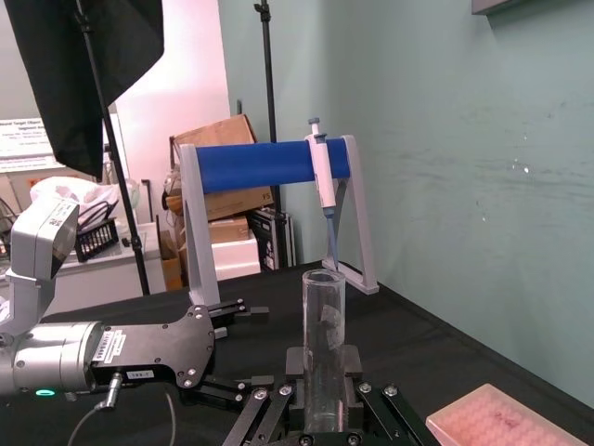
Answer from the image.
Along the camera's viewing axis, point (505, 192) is 73 centimetres out.
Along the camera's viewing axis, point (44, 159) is 239 centimetres out.
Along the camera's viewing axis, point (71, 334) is 30 centimetres out.
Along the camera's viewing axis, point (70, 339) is 29 centimetres out.
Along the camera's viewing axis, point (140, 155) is 246 centimetres out.
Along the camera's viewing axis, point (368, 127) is 111 centimetres out.
